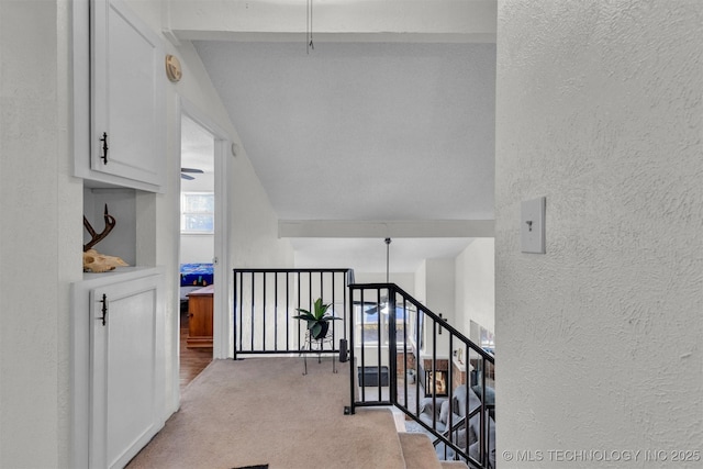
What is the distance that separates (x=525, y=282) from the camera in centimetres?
88

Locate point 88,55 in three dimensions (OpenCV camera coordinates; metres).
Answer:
(-1.12, -0.77, 1.55)

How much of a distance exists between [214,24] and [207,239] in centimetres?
617

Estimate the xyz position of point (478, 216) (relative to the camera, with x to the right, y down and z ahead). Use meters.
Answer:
(1.90, -0.26, 5.44)

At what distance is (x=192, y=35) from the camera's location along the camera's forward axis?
236 centimetres

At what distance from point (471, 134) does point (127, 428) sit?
3.68 metres

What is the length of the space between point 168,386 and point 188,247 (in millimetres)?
6067

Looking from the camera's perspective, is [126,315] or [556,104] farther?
[126,315]

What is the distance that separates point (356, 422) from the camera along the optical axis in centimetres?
231

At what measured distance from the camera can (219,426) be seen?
2238 mm

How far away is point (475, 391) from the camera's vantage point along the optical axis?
5.29m

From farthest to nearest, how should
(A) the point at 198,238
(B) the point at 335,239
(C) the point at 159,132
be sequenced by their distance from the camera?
(A) the point at 198,238 > (B) the point at 335,239 > (C) the point at 159,132

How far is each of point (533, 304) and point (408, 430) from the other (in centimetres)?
625

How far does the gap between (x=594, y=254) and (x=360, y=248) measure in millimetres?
6463

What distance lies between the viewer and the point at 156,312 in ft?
6.65

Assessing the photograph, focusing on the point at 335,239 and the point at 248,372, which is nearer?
the point at 248,372

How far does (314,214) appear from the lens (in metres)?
5.39

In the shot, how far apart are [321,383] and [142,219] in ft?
5.90

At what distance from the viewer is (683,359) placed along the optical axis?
1.50 ft

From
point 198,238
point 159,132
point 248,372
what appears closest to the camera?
point 159,132

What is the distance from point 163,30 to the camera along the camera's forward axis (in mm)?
2281

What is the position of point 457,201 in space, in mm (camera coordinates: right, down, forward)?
(1466, -456, 5031)
